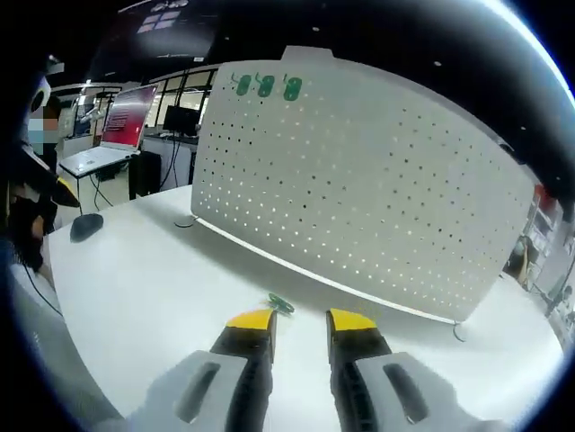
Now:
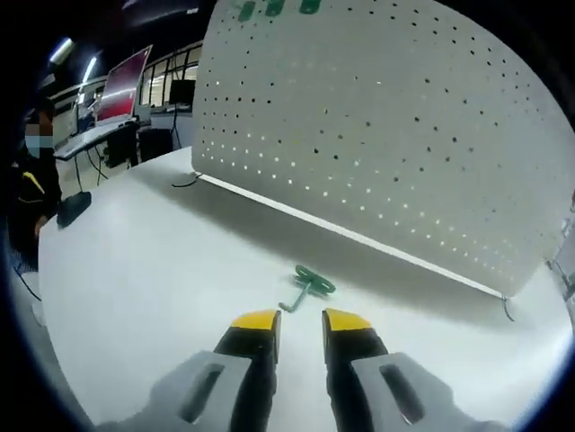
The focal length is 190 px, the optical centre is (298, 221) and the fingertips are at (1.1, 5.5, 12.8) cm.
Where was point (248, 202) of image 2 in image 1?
[236, 247]
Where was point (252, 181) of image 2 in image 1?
[239, 231]
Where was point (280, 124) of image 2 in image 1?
[265, 189]
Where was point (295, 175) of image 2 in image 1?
[273, 230]
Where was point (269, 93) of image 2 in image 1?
[261, 162]
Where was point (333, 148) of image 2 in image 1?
[311, 209]
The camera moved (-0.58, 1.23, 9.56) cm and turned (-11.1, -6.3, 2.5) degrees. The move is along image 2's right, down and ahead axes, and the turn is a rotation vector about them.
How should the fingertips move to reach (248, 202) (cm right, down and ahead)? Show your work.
In image 1: (236, 247)
Lens distortion: too large to triangulate
Depth by eye ≈ 28.9 cm
Right of the camera ≈ -7.9 cm
Down from the camera ≈ -2.8 cm
Offset = (right, down, depth) - fingertips = (-7.9, -2.8, 28.9) - (1.1, 5.5, 12.8) = (-9.0, -8.3, 16.1) cm
Would the fingertips close on that exact spot? no
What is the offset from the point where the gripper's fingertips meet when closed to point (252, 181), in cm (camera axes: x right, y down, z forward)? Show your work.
In image 1: (239, 231)
Lens distortion: too large to triangulate
Depth by eye ≈ 28.4 cm
Right of the camera ≈ -7.2 cm
Down from the camera ≈ -6.1 cm
Offset = (right, down, depth) - fingertips = (-7.2, -6.1, 28.4) - (1.1, 5.5, 12.8) = (-8.3, -11.6, 15.6) cm
Would the fingertips close on that exact spot? no
